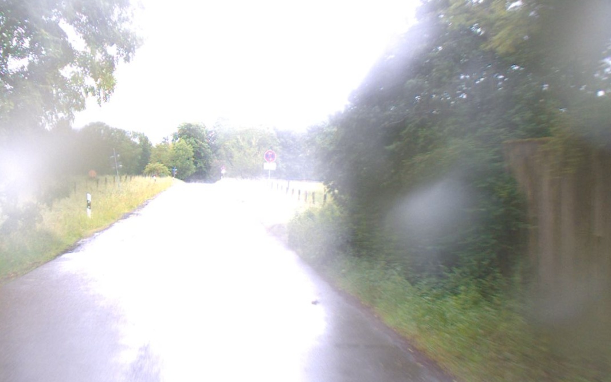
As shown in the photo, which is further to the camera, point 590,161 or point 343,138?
point 343,138

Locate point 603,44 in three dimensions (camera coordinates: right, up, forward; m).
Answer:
(4.09, 1.93, 13.14)

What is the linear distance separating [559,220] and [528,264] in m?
0.97

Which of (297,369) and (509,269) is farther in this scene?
(509,269)

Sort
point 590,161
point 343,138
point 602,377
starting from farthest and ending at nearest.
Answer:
point 343,138, point 590,161, point 602,377

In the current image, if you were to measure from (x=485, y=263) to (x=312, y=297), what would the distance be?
2250 millimetres

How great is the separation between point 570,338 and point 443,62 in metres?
6.26

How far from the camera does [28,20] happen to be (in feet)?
56.3

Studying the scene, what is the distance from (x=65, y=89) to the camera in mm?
19642

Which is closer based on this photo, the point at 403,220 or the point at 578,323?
the point at 578,323

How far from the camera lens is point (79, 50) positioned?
18.1 meters

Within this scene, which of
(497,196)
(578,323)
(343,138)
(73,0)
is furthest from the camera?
(73,0)

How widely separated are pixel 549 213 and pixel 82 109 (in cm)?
1383

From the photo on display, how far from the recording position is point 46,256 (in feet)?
60.0

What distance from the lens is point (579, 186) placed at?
10.0m

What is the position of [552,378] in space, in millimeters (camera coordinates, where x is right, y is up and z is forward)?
(1877, -1368, 7312)

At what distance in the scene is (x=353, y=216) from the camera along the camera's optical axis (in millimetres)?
16850

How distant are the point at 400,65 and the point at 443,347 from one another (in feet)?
25.0

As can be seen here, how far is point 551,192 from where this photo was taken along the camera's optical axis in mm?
10773

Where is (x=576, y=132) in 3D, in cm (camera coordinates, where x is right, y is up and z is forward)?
(272, 57, 960)

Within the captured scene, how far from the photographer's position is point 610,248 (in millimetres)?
9336

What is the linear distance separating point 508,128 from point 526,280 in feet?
7.70

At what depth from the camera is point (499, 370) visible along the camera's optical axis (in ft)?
24.5
